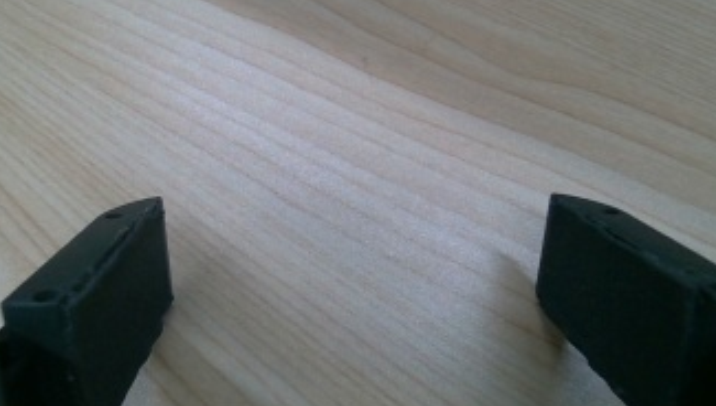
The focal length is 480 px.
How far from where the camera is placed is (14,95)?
4.74 inches

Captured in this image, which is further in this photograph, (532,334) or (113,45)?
(113,45)

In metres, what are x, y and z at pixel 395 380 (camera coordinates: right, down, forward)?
(0.007, 0.035, 0.097)

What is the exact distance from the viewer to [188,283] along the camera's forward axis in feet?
0.336

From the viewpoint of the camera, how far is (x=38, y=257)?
10.2cm

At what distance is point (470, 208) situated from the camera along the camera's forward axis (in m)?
0.116

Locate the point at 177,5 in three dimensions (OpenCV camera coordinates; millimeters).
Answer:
(-55, -60, 140)

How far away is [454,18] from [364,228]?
7.5 cm

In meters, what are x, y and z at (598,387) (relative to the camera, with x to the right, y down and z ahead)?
(0.047, 0.036, 0.100)

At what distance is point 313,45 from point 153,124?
0.050 meters

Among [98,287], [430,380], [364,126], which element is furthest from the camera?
[364,126]

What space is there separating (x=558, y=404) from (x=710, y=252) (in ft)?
0.173

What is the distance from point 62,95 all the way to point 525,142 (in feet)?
0.404

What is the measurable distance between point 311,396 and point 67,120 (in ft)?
0.305

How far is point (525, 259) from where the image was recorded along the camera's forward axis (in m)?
0.112

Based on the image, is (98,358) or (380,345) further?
(380,345)

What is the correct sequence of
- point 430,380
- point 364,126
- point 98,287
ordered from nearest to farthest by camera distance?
point 98,287
point 430,380
point 364,126

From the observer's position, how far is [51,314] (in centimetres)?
5.4

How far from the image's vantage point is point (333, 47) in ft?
0.448

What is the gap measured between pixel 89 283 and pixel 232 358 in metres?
0.043

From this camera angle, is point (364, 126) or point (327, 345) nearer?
point (327, 345)

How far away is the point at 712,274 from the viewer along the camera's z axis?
65mm

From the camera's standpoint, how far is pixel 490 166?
0.122m
